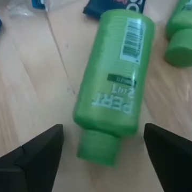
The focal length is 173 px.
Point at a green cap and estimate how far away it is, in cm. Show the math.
Location: (99, 147)
Endpoints: (80, 142), (118, 153)
Apparent size = sqrt((118 - 80)^2 + (153 - 142)^2) = 40 px
Real size ≈ 2.1 cm
Distance from the camera = focal length * real size / apparent size = 173 * 2.1 / 40 = 9.1 cm
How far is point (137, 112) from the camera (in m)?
0.091
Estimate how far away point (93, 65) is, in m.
0.097
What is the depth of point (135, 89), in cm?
9.2
